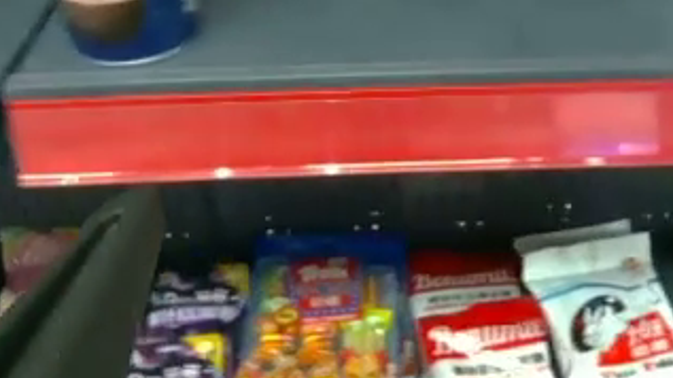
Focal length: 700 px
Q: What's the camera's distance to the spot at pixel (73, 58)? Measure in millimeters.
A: about 349 millimeters
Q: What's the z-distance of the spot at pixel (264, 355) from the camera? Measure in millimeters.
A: about 653 millimeters
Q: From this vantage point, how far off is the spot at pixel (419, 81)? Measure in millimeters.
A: about 326 millimeters
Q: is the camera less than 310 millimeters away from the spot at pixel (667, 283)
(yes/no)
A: no
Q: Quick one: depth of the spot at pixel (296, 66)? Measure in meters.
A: about 0.336 meters
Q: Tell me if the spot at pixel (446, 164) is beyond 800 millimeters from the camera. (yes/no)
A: no
